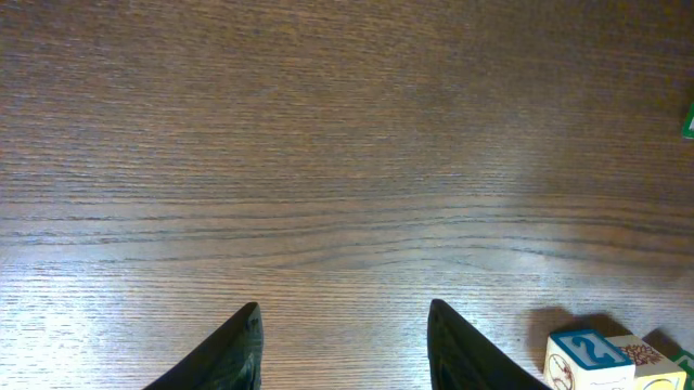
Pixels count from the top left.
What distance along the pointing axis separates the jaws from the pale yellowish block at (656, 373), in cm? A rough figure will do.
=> 6 cm
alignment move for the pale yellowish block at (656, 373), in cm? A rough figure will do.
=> right: 17 cm, then down: 10 cm
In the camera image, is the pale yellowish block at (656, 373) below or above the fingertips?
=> below
